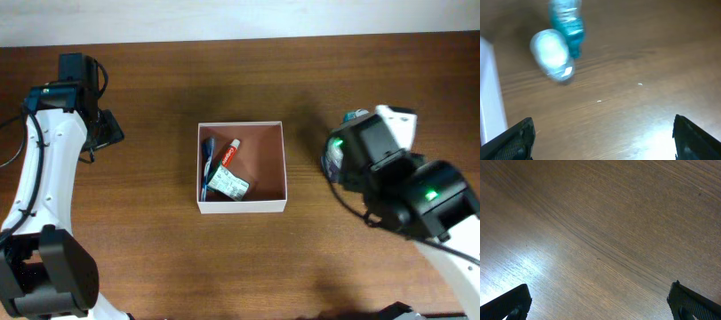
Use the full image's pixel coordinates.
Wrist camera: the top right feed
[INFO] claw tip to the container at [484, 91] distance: 25.5 centimeters
